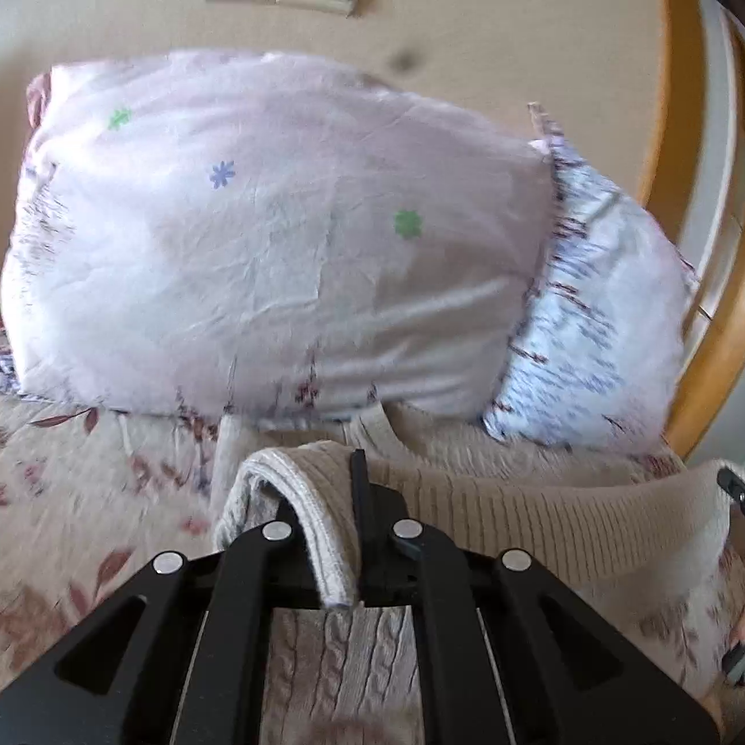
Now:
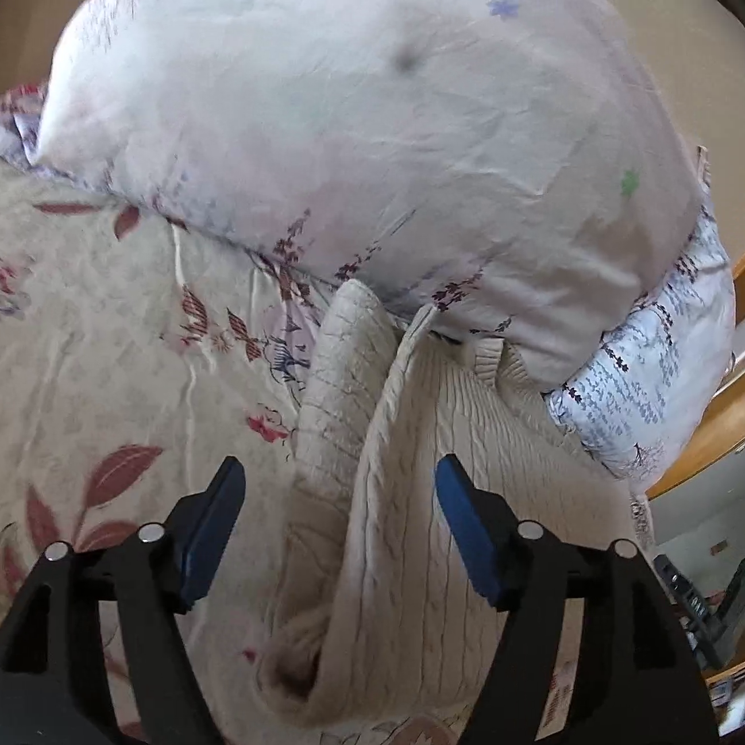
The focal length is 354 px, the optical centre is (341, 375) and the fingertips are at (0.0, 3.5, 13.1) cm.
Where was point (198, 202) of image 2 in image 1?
[123, 400]
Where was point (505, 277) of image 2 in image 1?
[337, 364]
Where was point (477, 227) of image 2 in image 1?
[284, 346]
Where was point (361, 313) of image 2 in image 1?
[231, 438]
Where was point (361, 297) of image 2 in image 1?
[230, 427]
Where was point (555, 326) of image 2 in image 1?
[424, 371]
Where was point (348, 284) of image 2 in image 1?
[223, 420]
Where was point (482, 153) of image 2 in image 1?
[255, 298]
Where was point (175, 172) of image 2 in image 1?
[101, 387]
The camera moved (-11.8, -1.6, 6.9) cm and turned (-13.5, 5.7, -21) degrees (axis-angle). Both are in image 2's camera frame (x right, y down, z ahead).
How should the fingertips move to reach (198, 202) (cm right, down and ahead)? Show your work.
Match in image 1: (123, 400)
Lens distortion: too large to triangulate
Depth by eye ~ 16.3 cm
Right of the camera ~ -7.7 cm
Down from the camera ~ -9.3 cm
Offset = (right, down, depth) - fingertips = (-7.7, -9.3, 16.3) - (0.0, 3.5, 13.1) = (-7.7, -12.8, 3.2) cm
Is that point where the fingertips would close? no
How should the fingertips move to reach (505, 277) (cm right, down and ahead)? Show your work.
Match in image 1: (337, 364)
Lens distortion: too large to triangulate
Depth by eye ~ 20.0 cm
Right of the camera ~ 10.4 cm
Down from the camera ~ -6.2 cm
Offset = (right, down, depth) - fingertips = (10.4, -6.2, 20.0) - (0.0, 3.5, 13.1) = (10.4, -9.7, 6.9) cm
Is that point where the fingertips would close? no
